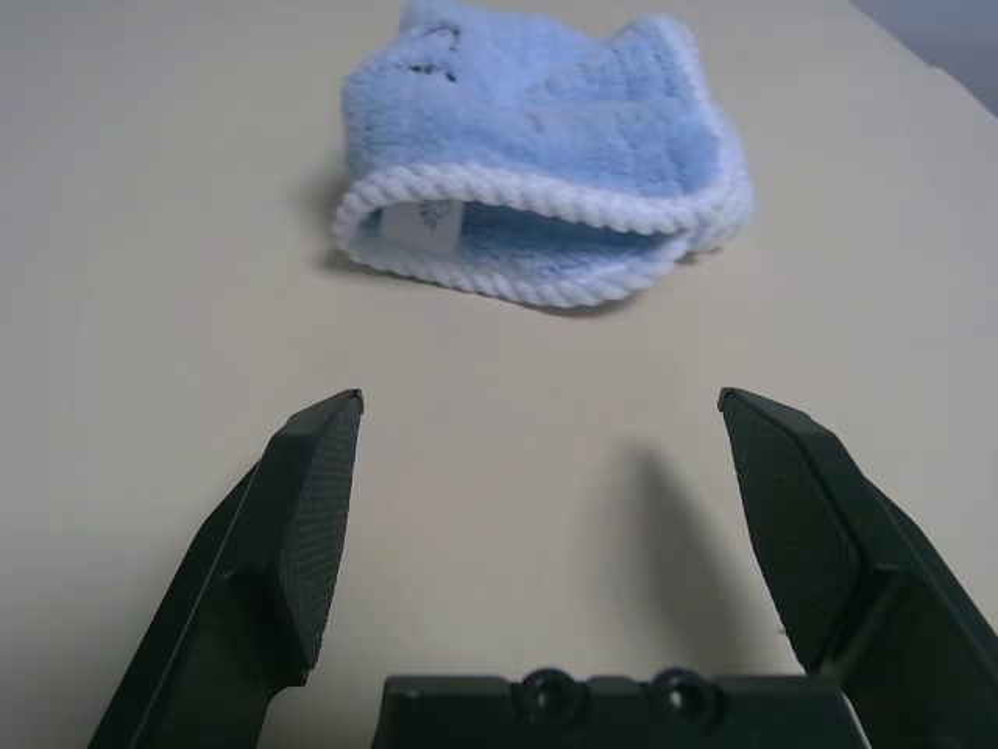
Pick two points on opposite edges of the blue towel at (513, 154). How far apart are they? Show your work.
Actual span ~ 12.2 cm
Opposite edges: (345, 142), (748, 173)
Apparent span = sqrt((748 - 345)**2 + (173 - 142)**2) = 404 px
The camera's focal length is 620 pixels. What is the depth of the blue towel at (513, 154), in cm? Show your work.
Depth = focal length * actual span / apparent span = 620 * 12.2 / 404 = 18.7 cm
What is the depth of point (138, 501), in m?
0.146
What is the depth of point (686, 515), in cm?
15.8
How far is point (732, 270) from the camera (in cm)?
22.5
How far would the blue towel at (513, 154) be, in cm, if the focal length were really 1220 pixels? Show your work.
Depth = focal length * actual span / apparent span = 1220 * 12.2 / 404 = 36.8 cm
